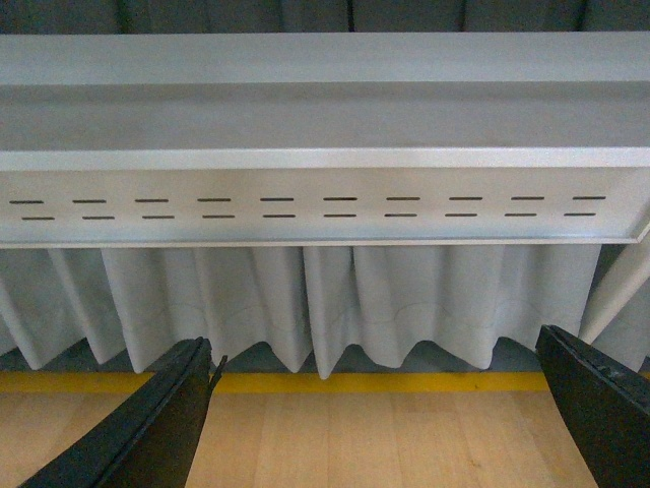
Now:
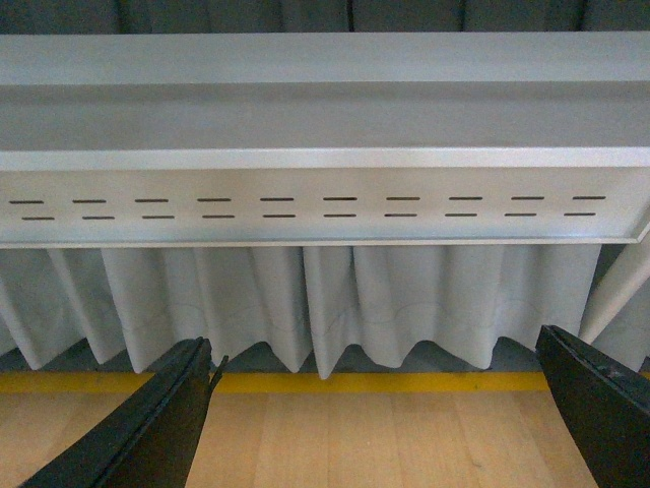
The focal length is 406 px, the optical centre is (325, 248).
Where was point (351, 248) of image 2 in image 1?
[351, 248]
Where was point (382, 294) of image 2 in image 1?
[382, 294]
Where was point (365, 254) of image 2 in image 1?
[364, 254]
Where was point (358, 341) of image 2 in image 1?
[357, 341]
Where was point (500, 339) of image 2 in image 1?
[500, 339]
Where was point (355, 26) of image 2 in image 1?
[356, 26]
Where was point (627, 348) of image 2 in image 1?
[626, 348]
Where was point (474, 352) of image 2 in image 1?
[474, 352]
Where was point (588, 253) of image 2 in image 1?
[588, 253]
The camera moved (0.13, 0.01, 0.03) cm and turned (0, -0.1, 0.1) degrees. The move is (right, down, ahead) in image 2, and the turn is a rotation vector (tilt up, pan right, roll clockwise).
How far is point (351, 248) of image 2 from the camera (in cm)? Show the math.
Match in image 1: (351, 248)
Lens distortion: small
Corrected for the turn = (351, 248) rotated by (0, 0.1, -0.1) degrees = (352, 248)
Shift in x = 352 - 351 = 1 px, too small to triangulate
Estimated depth ~ 69.4 cm
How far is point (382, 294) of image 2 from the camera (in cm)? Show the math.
Match in image 1: (382, 294)
Lens distortion: small
Corrected for the turn = (382, 294) rotated by (0, 0.1, -0.1) degrees = (383, 294)
Shift in x = 383 - 382 = 1 px, too small to triangulate
Estimated depth ~ 72.1 cm
